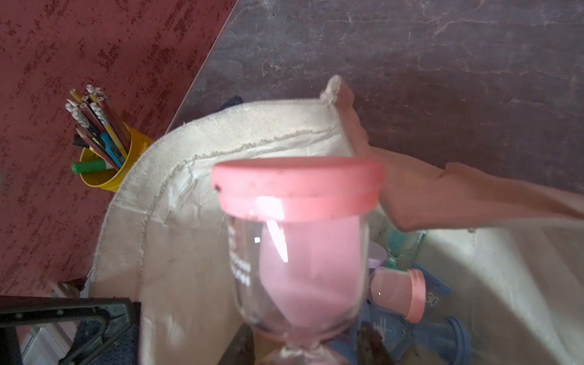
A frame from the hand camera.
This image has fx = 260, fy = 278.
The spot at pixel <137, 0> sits 453 millimetres from the camera.
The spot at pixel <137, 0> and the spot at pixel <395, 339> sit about 586 millimetres from each other.
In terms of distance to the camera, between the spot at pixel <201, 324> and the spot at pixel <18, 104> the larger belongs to the spot at pixel <18, 104>.
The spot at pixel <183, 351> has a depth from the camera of 177 millimetres.
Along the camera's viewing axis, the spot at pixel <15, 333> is 142 millimetres out.
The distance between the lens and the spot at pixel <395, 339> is 241 millimetres.
